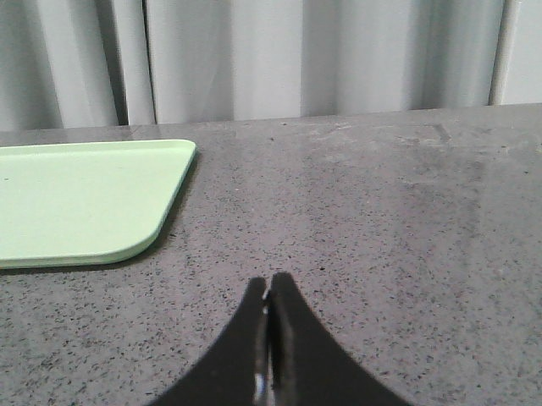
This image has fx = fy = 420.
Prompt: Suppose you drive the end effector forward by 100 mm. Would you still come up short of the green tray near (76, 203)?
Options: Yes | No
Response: Yes

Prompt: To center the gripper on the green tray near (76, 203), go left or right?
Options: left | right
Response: left

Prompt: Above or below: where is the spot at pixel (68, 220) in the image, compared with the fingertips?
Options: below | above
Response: above

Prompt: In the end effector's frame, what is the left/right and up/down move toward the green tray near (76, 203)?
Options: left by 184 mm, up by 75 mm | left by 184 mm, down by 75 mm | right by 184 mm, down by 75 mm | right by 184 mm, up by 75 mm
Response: left by 184 mm, down by 75 mm

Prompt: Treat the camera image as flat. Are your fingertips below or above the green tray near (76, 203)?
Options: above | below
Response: below

